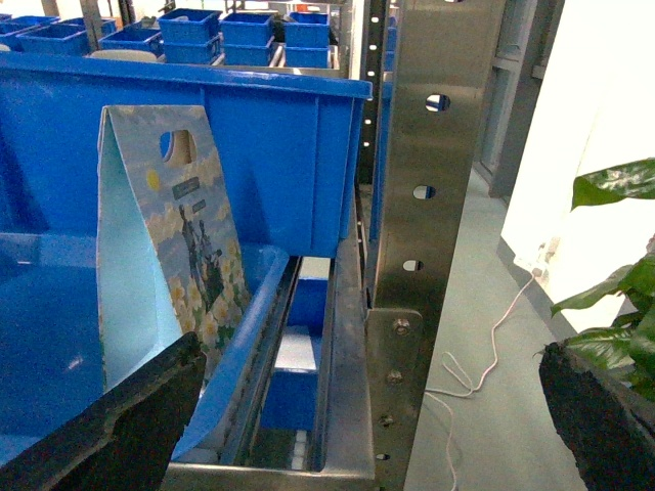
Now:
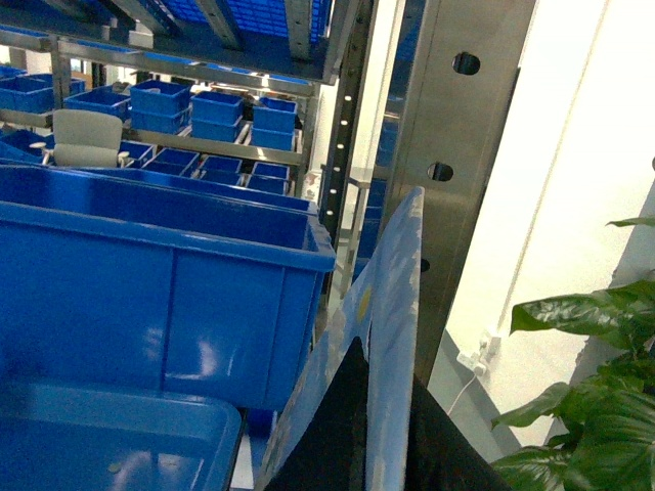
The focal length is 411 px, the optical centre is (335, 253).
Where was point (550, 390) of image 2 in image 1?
[615, 273]
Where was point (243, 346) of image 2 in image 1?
[285, 189]
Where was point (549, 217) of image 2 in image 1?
[618, 93]
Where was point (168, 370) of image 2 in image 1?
hidden
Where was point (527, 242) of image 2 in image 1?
[591, 127]
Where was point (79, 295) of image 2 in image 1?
hidden
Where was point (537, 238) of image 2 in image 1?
[604, 120]
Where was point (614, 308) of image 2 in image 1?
out of view
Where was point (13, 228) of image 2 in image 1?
[53, 82]
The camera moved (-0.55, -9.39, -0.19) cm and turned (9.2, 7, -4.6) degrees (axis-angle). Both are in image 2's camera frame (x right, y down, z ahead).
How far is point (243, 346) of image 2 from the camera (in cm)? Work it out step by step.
Same point in image 1: (285, 189)
Lens distortion: small
With the camera's turn undone = (285, 189) rotated by (-9.2, -7, 4.6) degrees = (237, 249)
Parallax in y = 249 − 346 = -97 px
Pixels from centre = 249 − 253 = -4 px
Depth = (focal length × move down − pixels from centre × move ahead) / parallax = (411 × (-9.39) − (-4) × (-0.19)) / (-97) = (-3859.29 − 0.76) / (-97) = -3860.05 / (-97) = 39.8 cm
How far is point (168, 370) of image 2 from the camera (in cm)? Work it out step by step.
Same point in image 1: hidden, so can't triangulate
Depth by eye ≈ 39.2 cm
